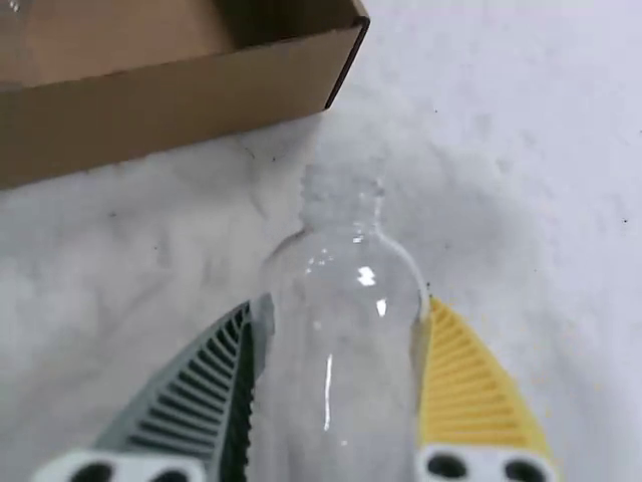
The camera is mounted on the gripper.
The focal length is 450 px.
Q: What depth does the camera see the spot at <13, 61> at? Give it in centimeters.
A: About 18.6 centimeters.
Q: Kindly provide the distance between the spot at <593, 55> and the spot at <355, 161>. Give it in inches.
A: About 6.8 inches.
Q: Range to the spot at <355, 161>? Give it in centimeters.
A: About 20.5 centimeters.
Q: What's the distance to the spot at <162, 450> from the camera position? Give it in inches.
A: About 3.8 inches.
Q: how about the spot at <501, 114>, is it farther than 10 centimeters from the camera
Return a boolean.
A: True
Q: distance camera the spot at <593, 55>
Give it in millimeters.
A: About 267 millimeters.
